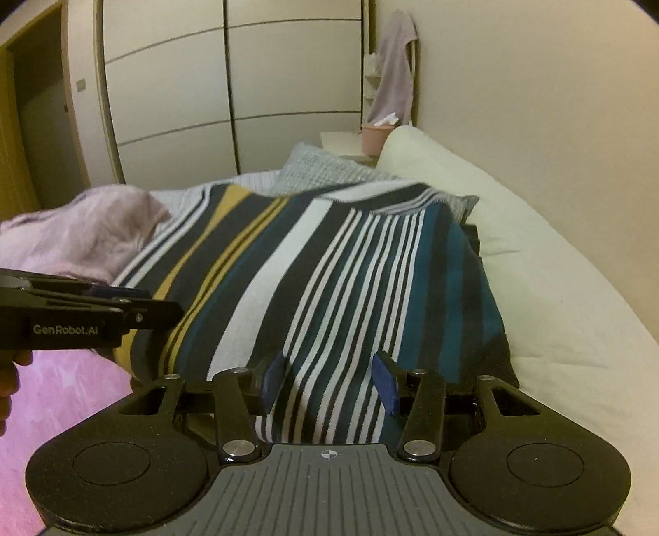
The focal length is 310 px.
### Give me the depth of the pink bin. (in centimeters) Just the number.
112.5

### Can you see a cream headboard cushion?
Yes

